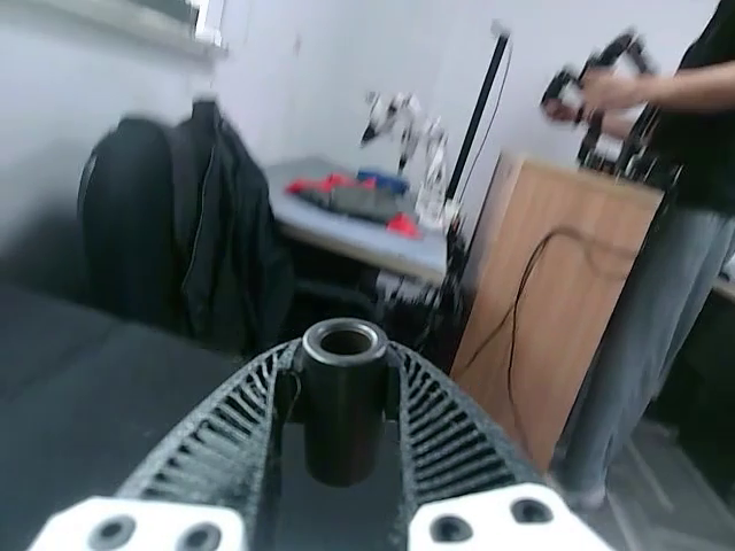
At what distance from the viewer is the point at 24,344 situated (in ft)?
1.320

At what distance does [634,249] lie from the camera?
45.85 inches

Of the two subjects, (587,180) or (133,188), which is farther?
(587,180)

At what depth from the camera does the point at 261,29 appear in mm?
1273

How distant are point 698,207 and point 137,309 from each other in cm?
112.8

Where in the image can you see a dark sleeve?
[340, 408]

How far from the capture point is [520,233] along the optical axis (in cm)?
126.0

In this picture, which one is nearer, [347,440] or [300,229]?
[347,440]

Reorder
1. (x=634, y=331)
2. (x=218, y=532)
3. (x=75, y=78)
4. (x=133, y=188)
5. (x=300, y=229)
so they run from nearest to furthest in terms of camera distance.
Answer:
(x=218, y=532) < (x=133, y=188) < (x=75, y=78) < (x=300, y=229) < (x=634, y=331)

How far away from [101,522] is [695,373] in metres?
2.187

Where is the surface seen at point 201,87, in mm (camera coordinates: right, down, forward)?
(-334, -373, 1082)

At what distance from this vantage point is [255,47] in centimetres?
127.0

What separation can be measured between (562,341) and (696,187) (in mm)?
445

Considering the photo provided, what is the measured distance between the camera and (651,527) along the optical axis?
140.2cm

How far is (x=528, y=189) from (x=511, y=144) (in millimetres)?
915

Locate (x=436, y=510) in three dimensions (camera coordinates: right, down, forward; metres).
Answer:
(0.011, 0.035, 0.076)

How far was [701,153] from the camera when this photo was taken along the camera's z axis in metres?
1.094

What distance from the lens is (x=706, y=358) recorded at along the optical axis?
181.2 cm
